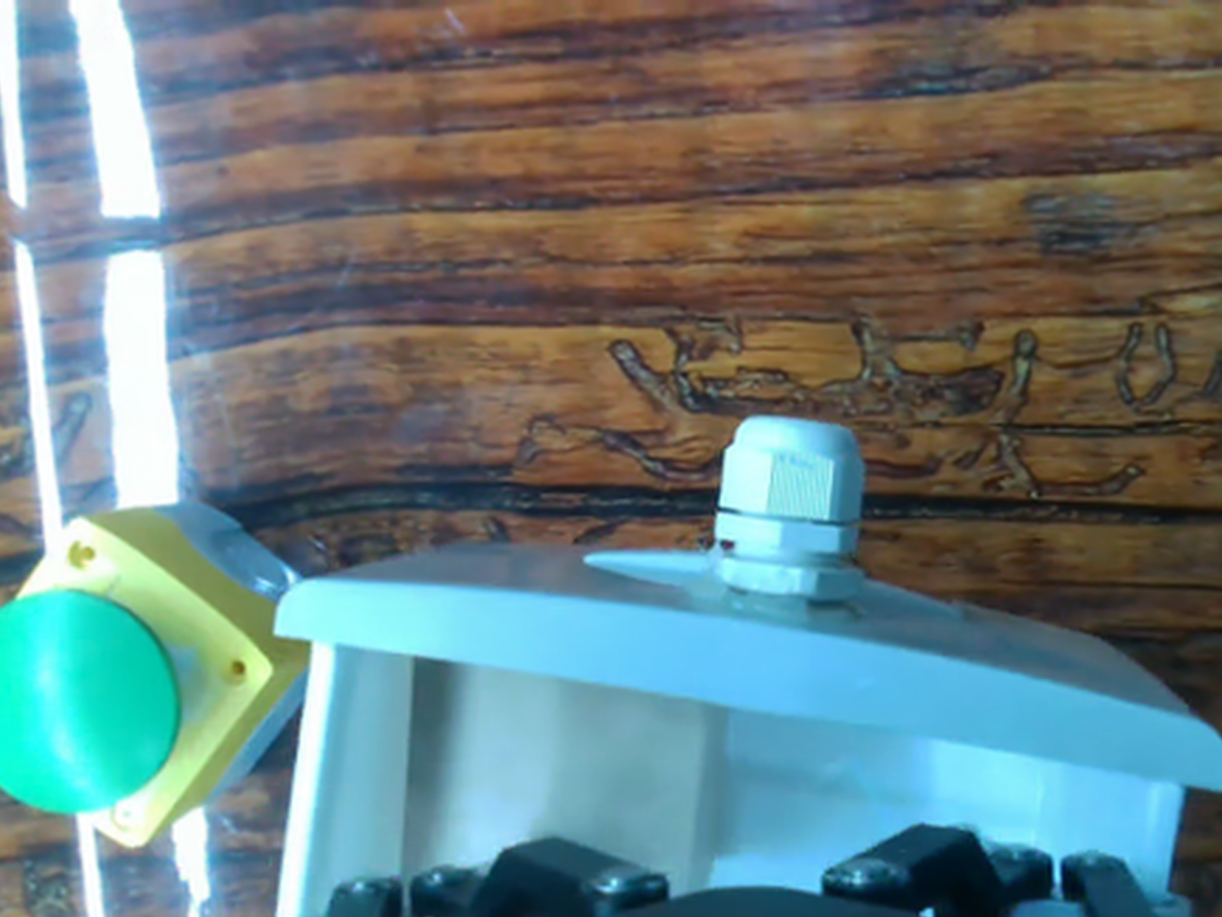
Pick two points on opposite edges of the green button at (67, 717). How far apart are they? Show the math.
Actual span ~ 5.8 cm
Opposite edges: (67, 593), (67, 811)
Apparent span = 811 - 593 = 218 px
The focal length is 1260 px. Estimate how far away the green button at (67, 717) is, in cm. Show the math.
Distance from the camera = focal length * actual span / apparent span = 1260 * 5.8 / 218 = 33.5 cm
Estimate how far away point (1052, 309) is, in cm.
39.6
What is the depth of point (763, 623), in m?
0.185
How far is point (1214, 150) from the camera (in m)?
0.388
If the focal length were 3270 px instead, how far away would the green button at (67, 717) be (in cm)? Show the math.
Distance from the camera = focal length * actual span / apparent span = 3270 * 5.8 / 218 = 87.0 cm
